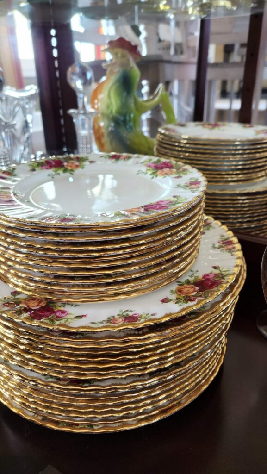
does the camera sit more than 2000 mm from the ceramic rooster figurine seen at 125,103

no

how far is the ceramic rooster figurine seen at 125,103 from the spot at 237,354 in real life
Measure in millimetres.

474

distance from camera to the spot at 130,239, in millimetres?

534

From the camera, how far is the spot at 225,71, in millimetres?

933

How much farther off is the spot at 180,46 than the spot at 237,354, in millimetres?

367

